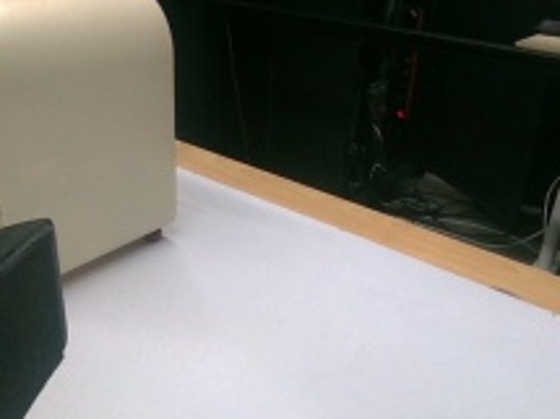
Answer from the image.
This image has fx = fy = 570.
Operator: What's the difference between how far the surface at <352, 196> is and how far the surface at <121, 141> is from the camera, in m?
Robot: 1.717 metres
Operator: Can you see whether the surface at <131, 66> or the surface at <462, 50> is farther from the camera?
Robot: the surface at <462, 50>
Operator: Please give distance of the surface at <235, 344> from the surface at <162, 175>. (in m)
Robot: 0.165 metres
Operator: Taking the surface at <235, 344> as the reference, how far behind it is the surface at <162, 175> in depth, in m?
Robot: 0.087 metres
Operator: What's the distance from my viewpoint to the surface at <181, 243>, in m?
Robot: 0.512 metres
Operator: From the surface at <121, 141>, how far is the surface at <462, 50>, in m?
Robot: 0.927 metres
